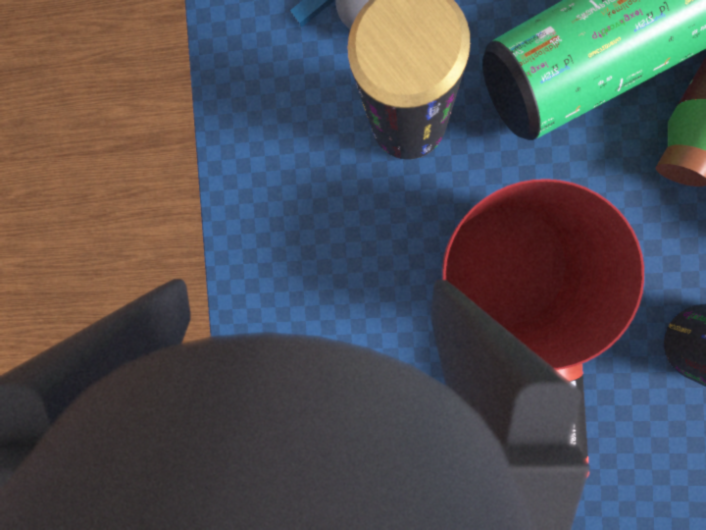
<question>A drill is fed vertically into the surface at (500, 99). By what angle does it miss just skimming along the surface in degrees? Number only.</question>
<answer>0</answer>
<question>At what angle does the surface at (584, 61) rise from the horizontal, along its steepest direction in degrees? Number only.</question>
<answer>18</answer>
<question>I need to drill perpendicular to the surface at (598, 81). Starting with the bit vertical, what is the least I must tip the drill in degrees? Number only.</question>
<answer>45</answer>
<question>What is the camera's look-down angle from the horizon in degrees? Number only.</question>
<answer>82</answer>
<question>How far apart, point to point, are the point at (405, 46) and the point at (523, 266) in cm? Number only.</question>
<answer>18</answer>
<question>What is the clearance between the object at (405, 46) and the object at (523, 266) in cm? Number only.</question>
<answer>5</answer>
